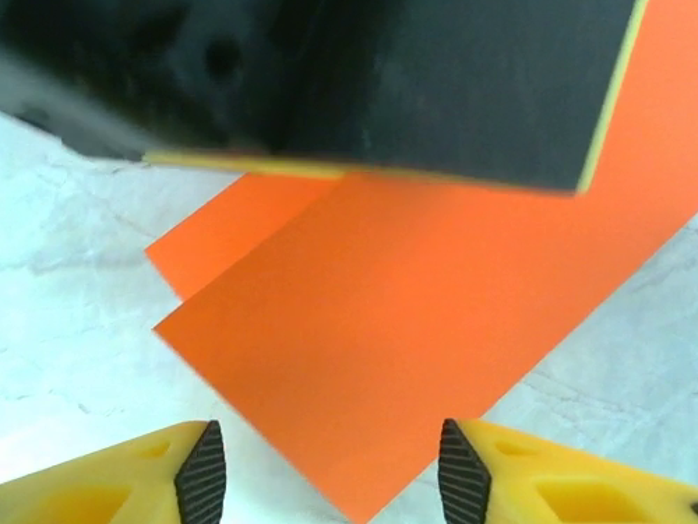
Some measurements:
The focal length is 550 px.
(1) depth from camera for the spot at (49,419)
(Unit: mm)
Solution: I'd estimate 145 mm.
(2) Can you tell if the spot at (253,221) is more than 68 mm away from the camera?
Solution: Yes.
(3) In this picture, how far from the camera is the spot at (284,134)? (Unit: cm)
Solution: Estimated at 4.0 cm.
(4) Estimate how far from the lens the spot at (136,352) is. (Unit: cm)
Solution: Roughly 15.0 cm.
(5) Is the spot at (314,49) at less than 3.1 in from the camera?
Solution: Yes.
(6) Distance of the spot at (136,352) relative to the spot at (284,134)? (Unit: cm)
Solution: My estimate is 12.7 cm.
